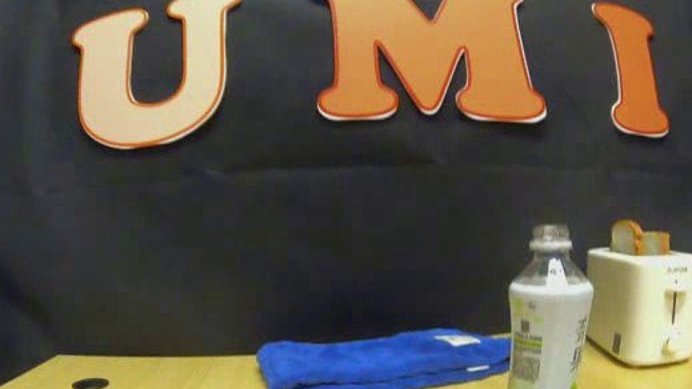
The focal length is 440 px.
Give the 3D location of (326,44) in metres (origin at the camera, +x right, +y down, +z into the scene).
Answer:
(-0.026, -0.286, 0.674)

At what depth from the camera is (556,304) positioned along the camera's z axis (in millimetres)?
251

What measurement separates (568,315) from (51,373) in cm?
72.0

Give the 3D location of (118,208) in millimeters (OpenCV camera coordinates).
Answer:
(-375, 15, 635)

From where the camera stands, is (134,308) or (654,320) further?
(134,308)

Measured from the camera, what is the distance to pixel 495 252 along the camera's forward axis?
66.9 centimetres

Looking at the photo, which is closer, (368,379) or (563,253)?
(563,253)

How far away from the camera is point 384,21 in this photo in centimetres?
67.4

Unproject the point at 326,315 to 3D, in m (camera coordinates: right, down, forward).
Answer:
(-0.030, 0.218, 0.654)

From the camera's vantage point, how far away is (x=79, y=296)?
2.031 feet

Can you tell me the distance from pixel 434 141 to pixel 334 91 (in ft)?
0.59

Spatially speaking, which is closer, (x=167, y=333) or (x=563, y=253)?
(x=563, y=253)

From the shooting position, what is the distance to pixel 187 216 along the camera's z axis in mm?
644

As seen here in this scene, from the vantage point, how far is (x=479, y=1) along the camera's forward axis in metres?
0.67

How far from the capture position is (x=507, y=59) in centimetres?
66.3

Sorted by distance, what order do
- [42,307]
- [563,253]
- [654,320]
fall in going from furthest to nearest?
[42,307] → [654,320] → [563,253]

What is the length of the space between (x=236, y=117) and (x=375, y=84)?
22.8 cm

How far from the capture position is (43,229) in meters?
0.61

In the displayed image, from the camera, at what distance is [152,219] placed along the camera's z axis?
639 mm

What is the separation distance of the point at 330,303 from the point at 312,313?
0.113ft

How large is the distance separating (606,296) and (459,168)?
1.071 ft

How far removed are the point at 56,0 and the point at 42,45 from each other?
0.13m

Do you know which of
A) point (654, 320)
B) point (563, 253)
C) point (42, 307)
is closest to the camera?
point (563, 253)
